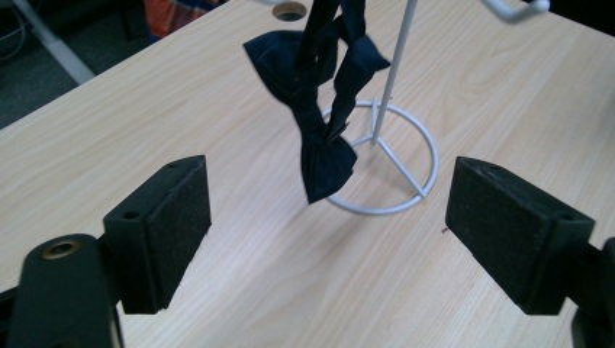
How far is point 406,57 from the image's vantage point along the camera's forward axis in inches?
15.62

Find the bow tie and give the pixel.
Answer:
(318, 138)

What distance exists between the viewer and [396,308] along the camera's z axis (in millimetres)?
249

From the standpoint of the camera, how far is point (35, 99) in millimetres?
1202

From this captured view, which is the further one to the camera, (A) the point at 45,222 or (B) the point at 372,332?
(A) the point at 45,222

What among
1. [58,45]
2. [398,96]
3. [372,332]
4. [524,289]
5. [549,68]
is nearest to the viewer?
[524,289]

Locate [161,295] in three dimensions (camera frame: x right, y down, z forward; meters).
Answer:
(-0.034, 0.028, 0.074)

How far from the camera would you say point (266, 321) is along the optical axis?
24.3cm

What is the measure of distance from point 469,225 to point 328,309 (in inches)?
7.17

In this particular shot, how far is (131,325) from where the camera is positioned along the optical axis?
0.24 meters

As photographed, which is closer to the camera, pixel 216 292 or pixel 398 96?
pixel 216 292

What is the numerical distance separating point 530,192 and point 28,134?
439mm

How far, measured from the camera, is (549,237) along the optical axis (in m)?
0.07

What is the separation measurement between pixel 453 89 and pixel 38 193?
0.45 metres

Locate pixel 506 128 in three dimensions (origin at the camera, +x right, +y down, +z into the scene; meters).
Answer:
(0.217, -0.050, 0.341)

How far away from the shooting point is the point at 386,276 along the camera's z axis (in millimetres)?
261

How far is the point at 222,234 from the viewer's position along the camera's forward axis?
27.8 cm

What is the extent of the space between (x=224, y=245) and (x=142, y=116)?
0.598 feet
